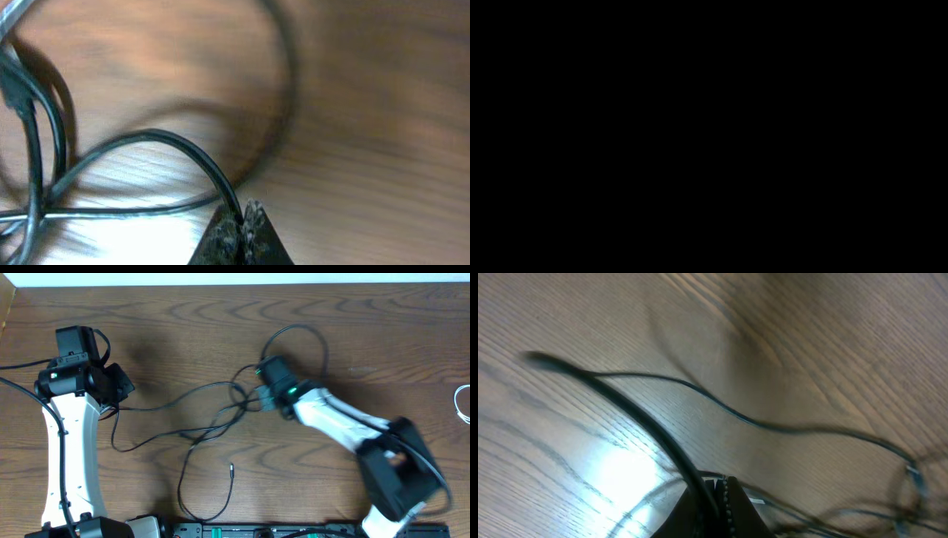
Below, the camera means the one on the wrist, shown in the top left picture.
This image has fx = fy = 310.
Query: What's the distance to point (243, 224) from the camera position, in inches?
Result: Looks like 3.2 inches.
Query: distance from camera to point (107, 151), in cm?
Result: About 13.4 centimetres from the camera.
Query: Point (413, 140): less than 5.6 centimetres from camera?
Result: No.
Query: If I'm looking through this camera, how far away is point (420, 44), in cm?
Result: Depth: 13.6 centimetres.
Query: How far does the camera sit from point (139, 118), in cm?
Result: Maybe 13.5 centimetres.
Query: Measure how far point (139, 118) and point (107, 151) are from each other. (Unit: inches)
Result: Roughly 0.8 inches.
